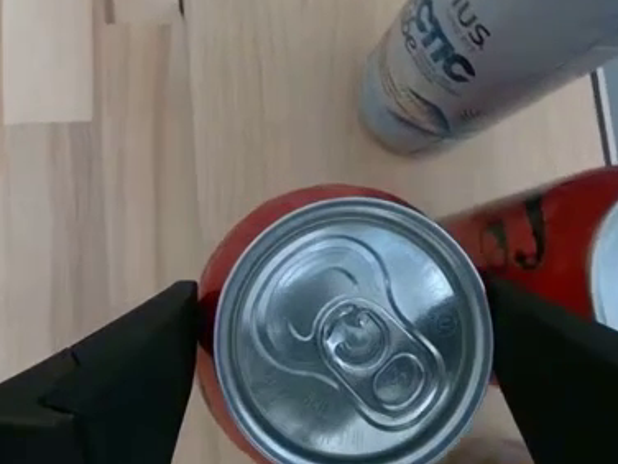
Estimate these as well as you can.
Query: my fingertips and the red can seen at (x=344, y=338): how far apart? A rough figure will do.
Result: about 0.01 metres
